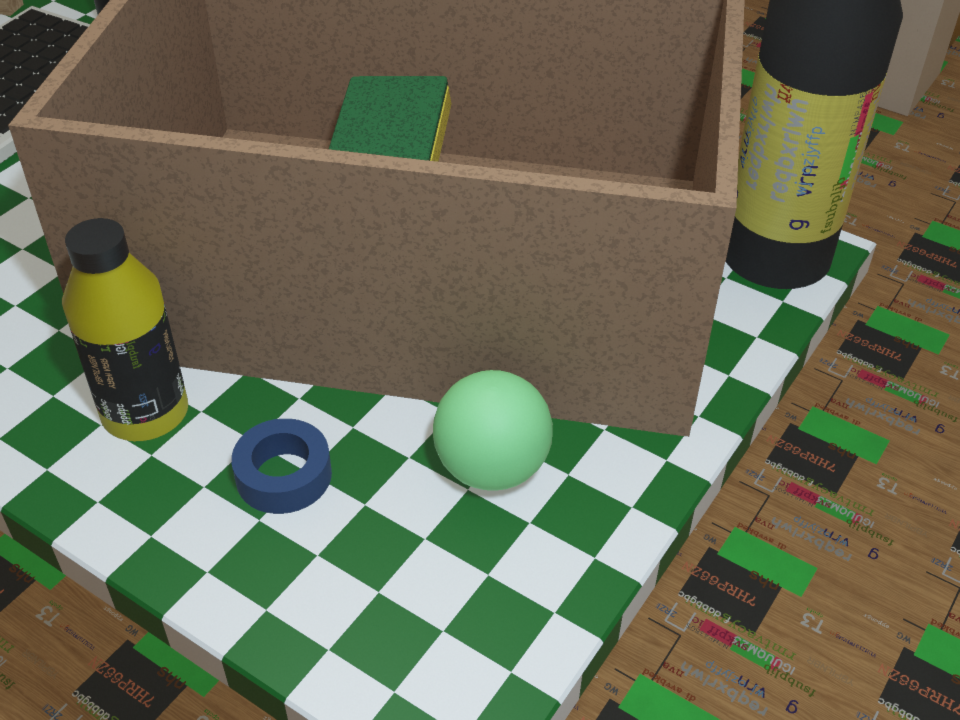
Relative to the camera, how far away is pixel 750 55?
92.98 inches

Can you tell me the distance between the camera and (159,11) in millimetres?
759

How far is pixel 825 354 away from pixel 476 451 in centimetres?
125.4

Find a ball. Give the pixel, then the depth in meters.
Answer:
(492, 430), 0.618 meters

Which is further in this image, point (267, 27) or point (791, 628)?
point (791, 628)

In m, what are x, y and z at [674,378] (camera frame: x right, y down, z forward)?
(0.110, 0.010, 0.662)

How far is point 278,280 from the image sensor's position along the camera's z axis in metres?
0.663

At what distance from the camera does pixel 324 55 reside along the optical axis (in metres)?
0.846

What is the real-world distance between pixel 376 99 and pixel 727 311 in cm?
27.1

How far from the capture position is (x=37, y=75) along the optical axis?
36.80 inches

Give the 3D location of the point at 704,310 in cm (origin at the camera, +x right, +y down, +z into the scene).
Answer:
(11.9, -2.6, 62.3)

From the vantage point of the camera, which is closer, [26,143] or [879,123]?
[26,143]

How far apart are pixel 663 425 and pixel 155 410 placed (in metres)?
0.296

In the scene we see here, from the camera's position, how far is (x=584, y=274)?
24.41 inches

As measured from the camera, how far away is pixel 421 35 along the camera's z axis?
82.1 centimetres

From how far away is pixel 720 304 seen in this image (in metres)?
0.776

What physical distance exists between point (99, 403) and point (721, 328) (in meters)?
0.388
